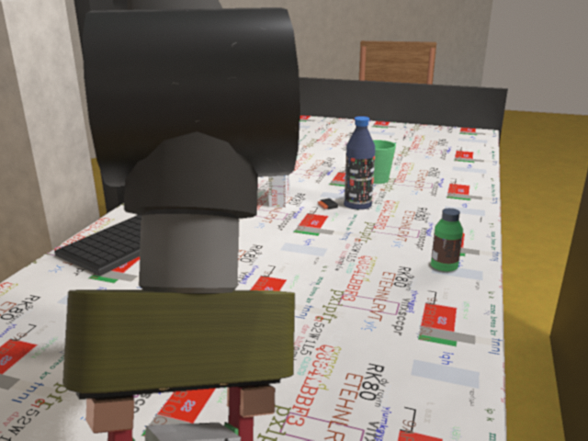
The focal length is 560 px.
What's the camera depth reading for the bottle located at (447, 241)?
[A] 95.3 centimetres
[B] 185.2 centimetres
[A]
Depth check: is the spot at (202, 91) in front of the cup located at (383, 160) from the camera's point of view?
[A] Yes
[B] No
[A]
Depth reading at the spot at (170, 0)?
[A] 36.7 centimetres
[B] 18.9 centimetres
[A]
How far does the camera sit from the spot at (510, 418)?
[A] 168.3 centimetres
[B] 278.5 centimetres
[A]
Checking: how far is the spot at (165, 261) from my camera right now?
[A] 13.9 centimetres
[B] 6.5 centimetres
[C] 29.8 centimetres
[C]
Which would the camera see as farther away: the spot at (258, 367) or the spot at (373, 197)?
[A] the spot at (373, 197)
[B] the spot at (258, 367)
[A]
